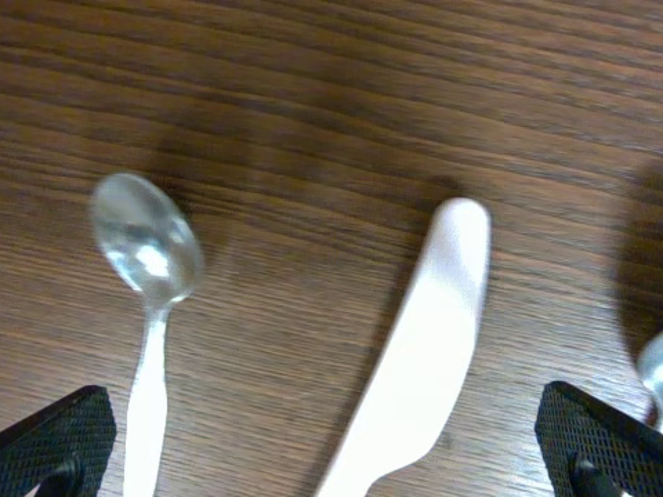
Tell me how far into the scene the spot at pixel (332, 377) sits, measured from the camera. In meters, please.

Its depth is about 0.123 m.

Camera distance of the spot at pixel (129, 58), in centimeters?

Roughly 10.7 cm.

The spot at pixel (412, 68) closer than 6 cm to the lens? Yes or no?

No.

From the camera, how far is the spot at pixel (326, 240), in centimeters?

11.3 cm.

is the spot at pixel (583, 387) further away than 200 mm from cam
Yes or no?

No.

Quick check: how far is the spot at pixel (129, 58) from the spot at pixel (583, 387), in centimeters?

It's about 14.1 cm.

